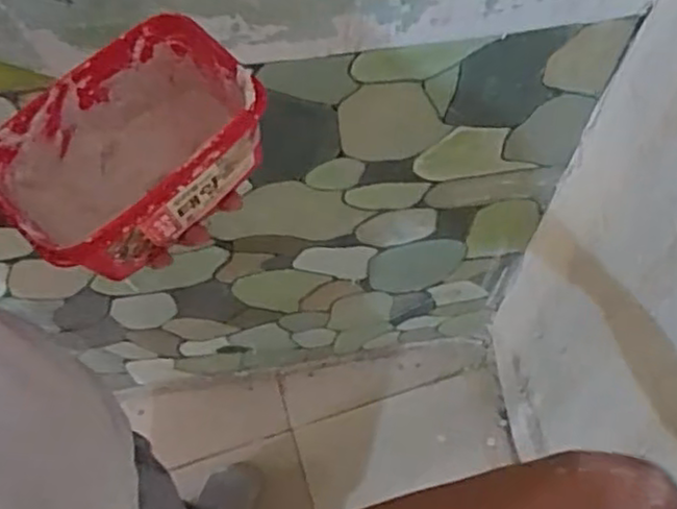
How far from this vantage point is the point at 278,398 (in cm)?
151.7

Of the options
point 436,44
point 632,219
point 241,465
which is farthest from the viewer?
point 241,465

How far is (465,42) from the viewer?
633mm

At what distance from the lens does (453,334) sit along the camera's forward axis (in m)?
1.521

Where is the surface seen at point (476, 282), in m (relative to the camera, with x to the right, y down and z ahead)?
(0.242, 0.048, 1.239)

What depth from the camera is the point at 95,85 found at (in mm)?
453

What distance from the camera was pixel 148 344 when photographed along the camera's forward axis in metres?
1.262

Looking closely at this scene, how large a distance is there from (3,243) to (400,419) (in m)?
0.880

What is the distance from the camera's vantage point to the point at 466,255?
110.6 centimetres

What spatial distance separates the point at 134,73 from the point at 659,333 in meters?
0.552

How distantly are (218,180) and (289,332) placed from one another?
87.8cm

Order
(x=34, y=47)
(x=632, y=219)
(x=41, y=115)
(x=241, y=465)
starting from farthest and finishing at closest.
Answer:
1. (x=241, y=465)
2. (x=632, y=219)
3. (x=34, y=47)
4. (x=41, y=115)

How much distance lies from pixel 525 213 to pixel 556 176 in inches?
4.18

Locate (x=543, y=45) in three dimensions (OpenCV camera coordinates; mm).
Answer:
(194, -198, 658)

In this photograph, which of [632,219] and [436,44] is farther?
[632,219]

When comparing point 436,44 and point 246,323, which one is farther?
point 246,323

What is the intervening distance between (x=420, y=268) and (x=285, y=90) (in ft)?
1.715

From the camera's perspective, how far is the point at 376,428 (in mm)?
1474

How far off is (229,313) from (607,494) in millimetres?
777

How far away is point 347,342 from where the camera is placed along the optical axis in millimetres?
1417

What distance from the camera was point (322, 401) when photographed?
4.982ft

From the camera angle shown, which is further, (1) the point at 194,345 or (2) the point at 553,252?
(1) the point at 194,345

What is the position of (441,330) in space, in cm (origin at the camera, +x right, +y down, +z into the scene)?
(21.3, 15.6, 147.4)
